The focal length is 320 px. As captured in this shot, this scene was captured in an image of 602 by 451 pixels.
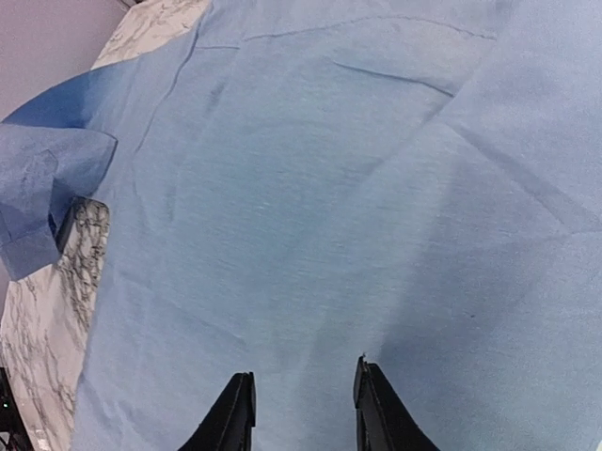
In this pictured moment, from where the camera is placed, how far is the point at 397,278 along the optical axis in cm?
12.4

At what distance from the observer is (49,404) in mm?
274

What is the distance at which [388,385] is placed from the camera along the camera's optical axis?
3.12 inches

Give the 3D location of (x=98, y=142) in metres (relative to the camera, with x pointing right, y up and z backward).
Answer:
(-0.203, 0.084, -0.289)

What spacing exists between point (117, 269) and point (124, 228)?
34 mm

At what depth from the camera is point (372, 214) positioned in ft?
0.425

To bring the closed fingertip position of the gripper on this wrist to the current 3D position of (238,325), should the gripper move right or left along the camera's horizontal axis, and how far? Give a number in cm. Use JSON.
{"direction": "left", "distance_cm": 3.1}

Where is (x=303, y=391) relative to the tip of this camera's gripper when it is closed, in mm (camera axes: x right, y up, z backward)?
(4, -27, -45)

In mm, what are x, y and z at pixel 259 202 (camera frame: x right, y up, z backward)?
(-19, 11, -177)

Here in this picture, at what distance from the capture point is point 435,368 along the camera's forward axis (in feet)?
0.369

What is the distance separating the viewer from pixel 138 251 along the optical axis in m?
0.223

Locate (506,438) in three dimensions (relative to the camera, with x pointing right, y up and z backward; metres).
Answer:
(0.091, -0.092, -0.096)

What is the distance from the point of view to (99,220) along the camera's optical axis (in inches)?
10.97

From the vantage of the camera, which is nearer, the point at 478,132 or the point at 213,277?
the point at 478,132

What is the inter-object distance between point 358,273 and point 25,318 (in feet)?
1.615

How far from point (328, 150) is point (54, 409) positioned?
16.19 inches

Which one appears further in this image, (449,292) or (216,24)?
(216,24)

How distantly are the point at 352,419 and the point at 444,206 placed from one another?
99mm

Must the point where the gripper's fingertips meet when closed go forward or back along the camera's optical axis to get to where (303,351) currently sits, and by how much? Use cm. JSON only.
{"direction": "forward", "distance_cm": 4.9}

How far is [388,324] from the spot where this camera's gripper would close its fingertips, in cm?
5.0

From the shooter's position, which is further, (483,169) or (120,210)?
(120,210)

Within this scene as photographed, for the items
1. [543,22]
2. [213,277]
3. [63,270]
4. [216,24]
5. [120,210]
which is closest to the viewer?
[543,22]

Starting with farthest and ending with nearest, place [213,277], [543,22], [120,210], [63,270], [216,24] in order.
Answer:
[63,270] → [120,210] → [216,24] → [213,277] → [543,22]

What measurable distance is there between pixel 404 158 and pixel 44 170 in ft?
1.014

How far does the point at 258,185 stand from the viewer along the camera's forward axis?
18.0 cm

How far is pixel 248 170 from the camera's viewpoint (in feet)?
0.606

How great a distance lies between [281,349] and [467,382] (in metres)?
0.087
